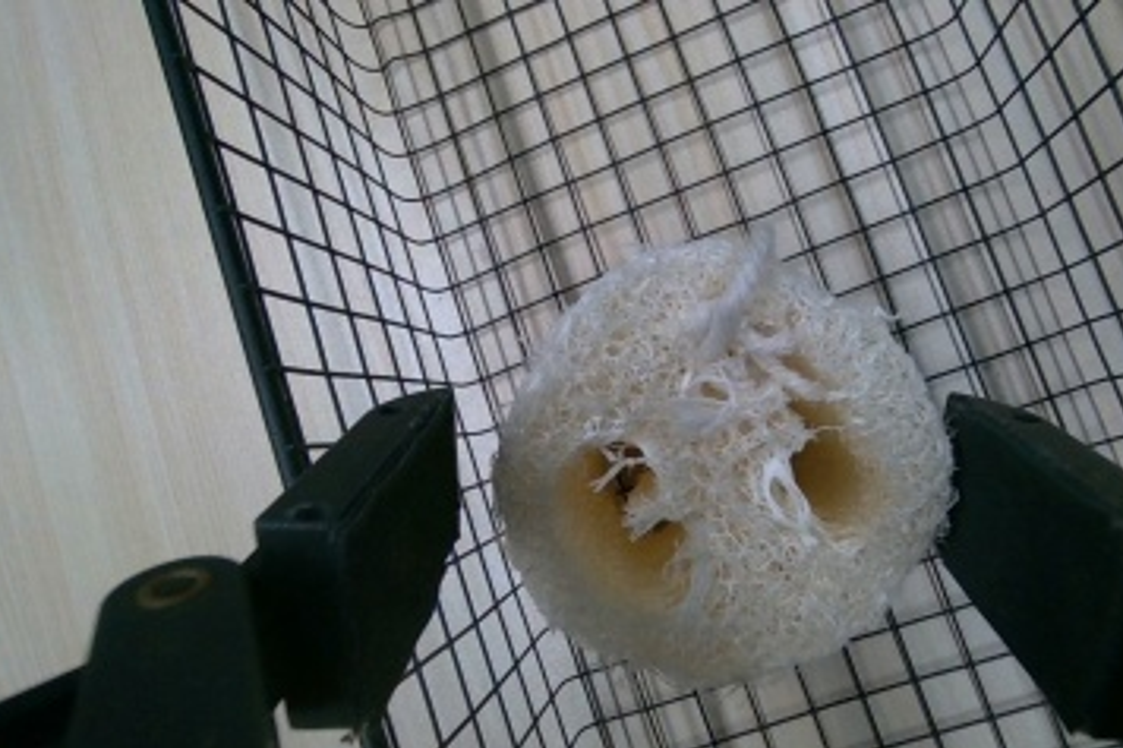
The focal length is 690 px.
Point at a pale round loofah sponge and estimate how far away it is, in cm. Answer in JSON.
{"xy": [723, 468], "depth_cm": 7.5}
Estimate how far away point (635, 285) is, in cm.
7.3
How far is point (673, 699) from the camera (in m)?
0.171
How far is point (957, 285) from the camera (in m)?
0.165
